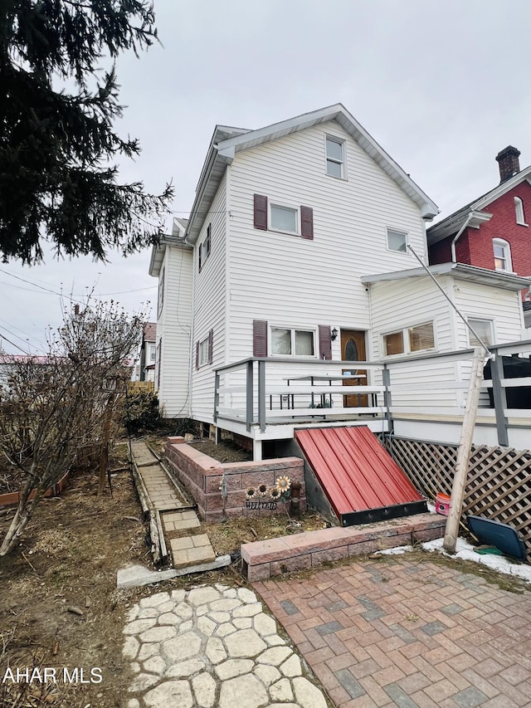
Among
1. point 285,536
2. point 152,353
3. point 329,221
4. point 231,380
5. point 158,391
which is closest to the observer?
point 285,536

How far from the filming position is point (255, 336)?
808 centimetres

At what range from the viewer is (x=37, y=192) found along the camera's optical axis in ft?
14.1

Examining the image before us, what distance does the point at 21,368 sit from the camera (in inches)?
190

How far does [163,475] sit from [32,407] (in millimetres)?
2830

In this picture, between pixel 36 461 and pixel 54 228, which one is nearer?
pixel 36 461

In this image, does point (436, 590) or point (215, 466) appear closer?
point (436, 590)

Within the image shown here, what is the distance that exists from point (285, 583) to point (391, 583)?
96cm

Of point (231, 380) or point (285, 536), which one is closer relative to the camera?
point (285, 536)

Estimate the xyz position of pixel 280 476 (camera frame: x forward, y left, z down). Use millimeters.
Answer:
(4605, -206, 1634)

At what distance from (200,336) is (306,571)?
8460mm

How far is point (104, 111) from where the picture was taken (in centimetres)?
488

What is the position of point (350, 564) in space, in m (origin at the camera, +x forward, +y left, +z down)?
(3.52, -0.87, 2.16)

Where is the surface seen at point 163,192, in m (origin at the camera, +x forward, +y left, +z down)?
(5.50, 1.64, -2.58)

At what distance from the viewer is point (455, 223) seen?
1086 centimetres

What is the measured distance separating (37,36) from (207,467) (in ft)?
18.6

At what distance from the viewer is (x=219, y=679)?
206 centimetres

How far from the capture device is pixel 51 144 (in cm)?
417

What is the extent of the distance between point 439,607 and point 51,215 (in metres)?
6.25

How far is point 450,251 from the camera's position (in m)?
11.3

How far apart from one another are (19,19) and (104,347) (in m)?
4.19

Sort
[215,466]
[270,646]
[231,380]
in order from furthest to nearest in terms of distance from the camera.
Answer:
[231,380], [215,466], [270,646]

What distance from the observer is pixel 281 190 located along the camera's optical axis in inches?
355
